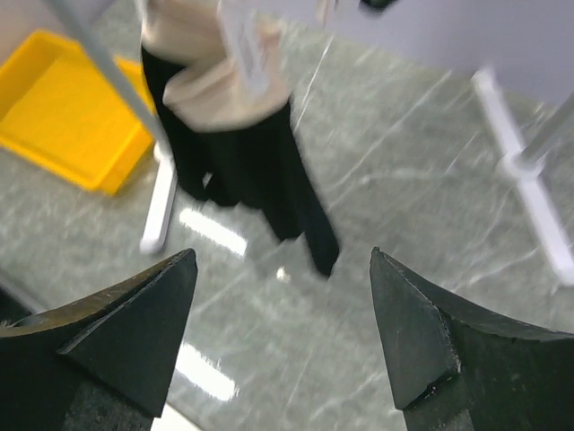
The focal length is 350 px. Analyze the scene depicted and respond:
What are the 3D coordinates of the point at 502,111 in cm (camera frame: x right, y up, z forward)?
(34.7, 16.9, 58.0)

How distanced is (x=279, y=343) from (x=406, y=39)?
0.573 m

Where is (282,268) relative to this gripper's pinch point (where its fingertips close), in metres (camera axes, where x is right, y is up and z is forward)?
(-0.011, -0.067, 0.398)

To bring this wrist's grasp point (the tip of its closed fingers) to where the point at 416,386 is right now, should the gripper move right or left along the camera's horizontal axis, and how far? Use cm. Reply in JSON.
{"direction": "right", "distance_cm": 3.7}

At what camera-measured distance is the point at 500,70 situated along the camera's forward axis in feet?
1.957

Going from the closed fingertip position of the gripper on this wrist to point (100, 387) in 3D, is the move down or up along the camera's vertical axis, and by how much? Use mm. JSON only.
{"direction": "down", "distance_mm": 20}

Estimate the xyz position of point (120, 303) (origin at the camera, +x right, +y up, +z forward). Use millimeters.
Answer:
(-44, -23, 88)

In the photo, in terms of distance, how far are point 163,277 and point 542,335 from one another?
10.0 centimetres

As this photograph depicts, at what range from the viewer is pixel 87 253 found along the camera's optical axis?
59.7 cm

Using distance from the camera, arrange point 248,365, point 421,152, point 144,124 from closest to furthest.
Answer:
point 248,365 < point 144,124 < point 421,152

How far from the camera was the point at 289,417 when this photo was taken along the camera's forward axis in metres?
0.471

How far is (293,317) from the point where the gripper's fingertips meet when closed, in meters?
0.392

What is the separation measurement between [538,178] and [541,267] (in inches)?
5.66

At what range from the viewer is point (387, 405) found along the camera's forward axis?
463mm

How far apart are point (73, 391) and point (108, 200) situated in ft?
2.087

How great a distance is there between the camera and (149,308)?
0.335ft

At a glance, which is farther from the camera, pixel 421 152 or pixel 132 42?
pixel 132 42

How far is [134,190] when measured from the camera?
2.073 feet

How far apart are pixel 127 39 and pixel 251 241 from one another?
0.570 metres

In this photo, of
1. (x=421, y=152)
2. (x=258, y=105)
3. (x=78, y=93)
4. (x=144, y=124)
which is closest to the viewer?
(x=258, y=105)

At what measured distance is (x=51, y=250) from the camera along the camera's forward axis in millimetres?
607

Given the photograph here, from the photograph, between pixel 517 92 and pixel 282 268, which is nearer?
pixel 282 268

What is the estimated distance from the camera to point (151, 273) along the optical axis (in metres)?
0.112

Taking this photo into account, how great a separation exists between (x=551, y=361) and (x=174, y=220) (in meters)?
0.603

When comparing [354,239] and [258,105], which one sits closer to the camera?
[258,105]

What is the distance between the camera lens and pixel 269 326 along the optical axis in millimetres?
518

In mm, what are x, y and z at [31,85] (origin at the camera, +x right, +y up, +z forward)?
(-568, 278, 756)
